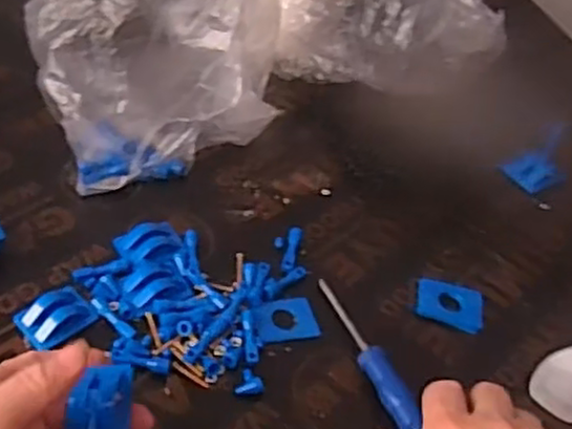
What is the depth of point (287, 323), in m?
0.487
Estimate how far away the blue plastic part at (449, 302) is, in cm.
50.9
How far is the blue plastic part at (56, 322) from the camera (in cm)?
47.4
